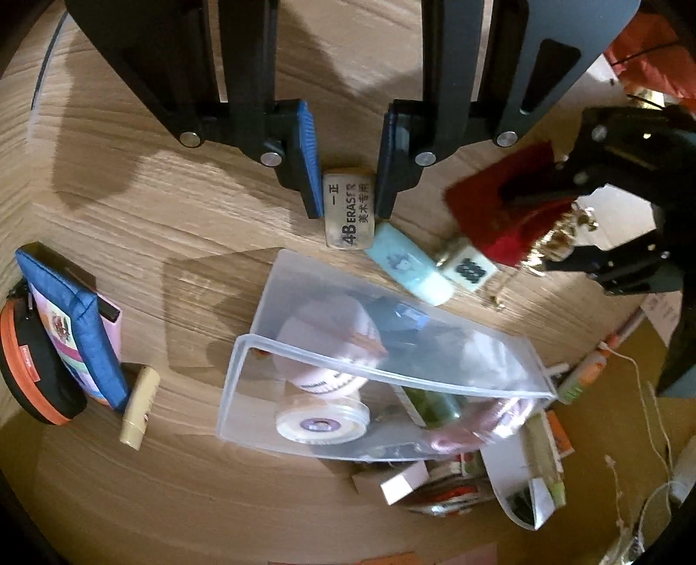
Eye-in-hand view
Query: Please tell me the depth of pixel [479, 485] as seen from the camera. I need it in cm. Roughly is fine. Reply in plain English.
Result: I'd estimate 22 centimetres.
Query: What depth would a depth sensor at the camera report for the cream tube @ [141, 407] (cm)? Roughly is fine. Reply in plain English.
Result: Somewhere near 19 centimetres.
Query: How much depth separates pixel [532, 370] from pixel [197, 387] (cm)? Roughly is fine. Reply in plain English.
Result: By about 7 centimetres.
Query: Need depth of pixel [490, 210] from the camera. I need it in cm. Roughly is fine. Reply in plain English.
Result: Looks like 14 centimetres.
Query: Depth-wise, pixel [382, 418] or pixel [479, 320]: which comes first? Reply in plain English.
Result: I'd say pixel [479, 320].
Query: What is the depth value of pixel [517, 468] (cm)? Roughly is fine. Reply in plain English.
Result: It's 25 centimetres away.
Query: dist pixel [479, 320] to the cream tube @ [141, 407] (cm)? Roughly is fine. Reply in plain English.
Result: Best guess: 35 centimetres.
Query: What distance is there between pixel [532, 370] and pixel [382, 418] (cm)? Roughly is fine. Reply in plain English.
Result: About 17 centimetres apart.
